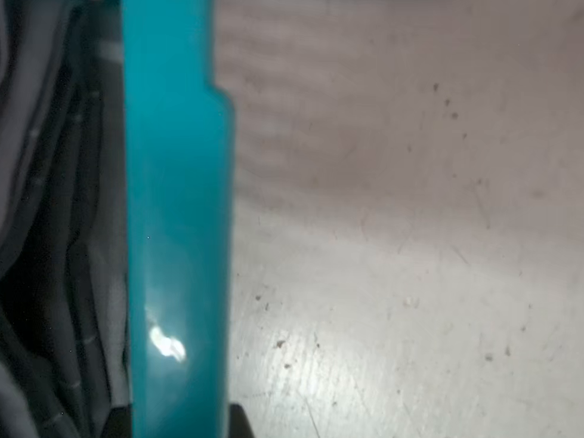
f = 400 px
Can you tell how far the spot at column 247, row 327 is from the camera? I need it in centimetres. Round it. 18 cm
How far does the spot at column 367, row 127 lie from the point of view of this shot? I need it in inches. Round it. 6 in
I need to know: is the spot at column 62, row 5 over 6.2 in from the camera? no
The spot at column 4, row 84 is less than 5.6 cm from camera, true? no
